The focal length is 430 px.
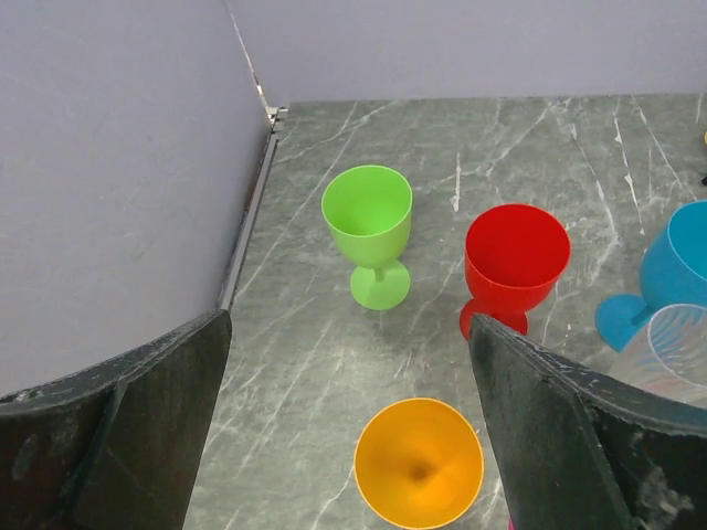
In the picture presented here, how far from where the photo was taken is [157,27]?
444mm

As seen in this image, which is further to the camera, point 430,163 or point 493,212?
point 430,163

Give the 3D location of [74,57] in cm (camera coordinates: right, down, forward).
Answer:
(-22.2, -16.8, 34.2)

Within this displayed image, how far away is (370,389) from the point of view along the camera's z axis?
477 millimetres

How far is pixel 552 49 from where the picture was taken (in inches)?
23.50

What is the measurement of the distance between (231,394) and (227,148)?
1.088ft

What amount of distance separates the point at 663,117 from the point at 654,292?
37.9 cm

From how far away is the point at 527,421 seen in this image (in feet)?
0.339

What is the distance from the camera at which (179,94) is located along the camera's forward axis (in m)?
0.487

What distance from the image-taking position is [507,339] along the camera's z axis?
120 millimetres

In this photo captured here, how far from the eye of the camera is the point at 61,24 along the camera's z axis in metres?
0.330

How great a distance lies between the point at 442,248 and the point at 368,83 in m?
0.313

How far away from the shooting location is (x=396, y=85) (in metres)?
0.682

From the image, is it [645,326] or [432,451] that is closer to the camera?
[645,326]

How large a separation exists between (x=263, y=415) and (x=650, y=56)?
0.691 meters

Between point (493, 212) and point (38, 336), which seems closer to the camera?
point (38, 336)

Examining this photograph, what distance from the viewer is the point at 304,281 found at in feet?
1.822

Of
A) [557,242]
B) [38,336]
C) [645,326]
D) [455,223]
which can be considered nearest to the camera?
[645,326]

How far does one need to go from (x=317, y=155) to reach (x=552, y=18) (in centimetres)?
36.6

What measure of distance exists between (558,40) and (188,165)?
51.8cm

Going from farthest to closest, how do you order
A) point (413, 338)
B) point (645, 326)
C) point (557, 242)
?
point (413, 338), point (557, 242), point (645, 326)

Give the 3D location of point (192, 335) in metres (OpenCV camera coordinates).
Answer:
(-0.044, 0.019, 0.120)

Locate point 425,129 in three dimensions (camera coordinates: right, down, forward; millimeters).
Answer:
(112, -211, 659)
